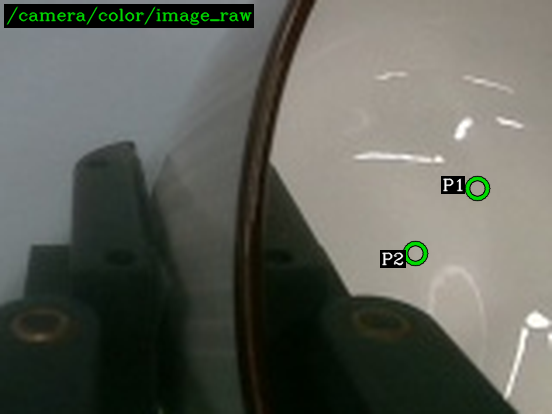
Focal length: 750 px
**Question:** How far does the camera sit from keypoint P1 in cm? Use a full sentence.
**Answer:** Keypoint P1 has a depth from the camera of 13.9 cm.

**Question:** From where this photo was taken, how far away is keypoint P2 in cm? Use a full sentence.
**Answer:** The range from the camera to keypoint P2 is 13.8 cm.

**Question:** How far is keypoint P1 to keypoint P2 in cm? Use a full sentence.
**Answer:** In the real scene, keypoint P1 and keypoint P2 are separated by 1.5 cm, point to point.

